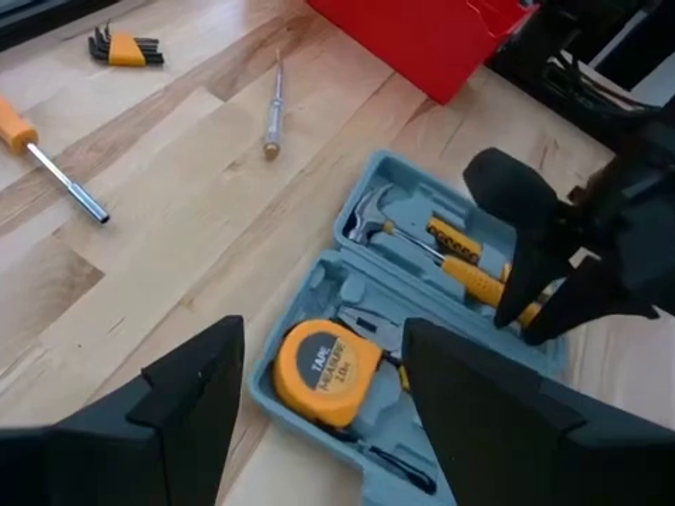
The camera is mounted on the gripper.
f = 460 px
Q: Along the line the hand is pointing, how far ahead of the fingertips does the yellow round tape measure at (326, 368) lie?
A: approx. 0.138 m
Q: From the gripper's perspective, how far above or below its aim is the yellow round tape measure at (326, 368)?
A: down by 0.101 m
